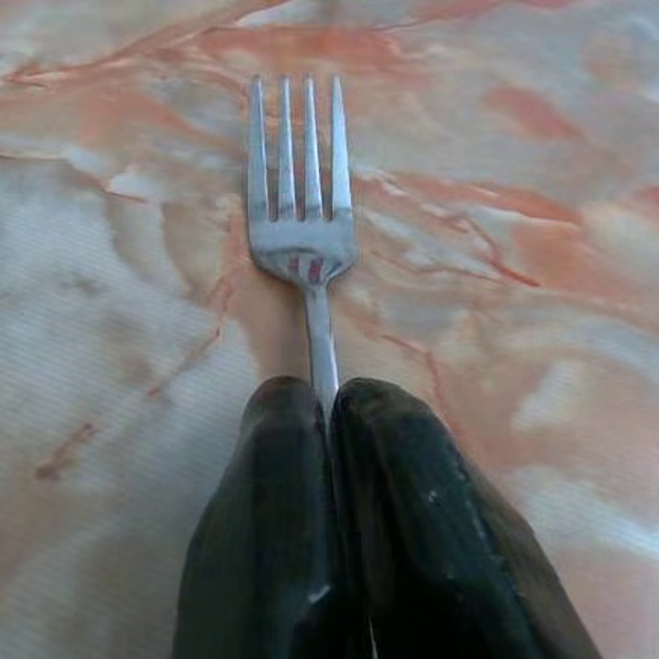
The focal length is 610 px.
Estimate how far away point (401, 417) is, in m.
0.079
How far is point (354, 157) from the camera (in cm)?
15.1
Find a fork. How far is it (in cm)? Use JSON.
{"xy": [306, 248], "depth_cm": 13.1}
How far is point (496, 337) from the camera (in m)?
0.121
